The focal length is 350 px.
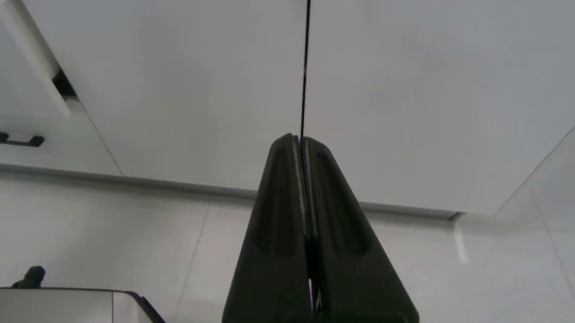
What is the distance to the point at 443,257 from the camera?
2.593 feet

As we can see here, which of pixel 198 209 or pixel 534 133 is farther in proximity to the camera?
pixel 198 209

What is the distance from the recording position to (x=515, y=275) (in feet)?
2.530

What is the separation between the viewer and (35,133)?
682 mm

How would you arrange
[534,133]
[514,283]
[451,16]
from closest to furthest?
[451,16], [534,133], [514,283]

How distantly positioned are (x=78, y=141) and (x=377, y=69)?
0.592 meters

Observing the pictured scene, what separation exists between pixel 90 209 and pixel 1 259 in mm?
205

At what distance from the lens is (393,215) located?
0.852 m

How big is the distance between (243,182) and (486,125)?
464 mm

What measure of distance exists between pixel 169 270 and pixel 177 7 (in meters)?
0.543

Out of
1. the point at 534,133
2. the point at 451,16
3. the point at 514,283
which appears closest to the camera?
the point at 451,16

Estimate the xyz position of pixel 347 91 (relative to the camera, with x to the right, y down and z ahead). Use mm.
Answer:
(91, -108, 540)

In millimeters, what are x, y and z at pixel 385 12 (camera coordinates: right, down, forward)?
(122, -187, 437)

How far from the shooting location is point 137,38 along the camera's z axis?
19.31 inches

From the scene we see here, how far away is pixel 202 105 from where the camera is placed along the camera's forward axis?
1.901ft

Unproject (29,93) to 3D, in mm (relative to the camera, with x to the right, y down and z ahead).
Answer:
(-462, -122, 594)

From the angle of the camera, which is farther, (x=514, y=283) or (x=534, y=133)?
(x=514, y=283)

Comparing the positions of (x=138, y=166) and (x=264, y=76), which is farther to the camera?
(x=138, y=166)

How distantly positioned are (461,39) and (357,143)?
237 millimetres

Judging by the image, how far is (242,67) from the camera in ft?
1.694

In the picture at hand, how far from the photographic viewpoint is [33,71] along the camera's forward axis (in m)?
0.554

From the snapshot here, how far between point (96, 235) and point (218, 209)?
0.287 meters

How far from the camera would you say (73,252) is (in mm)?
763
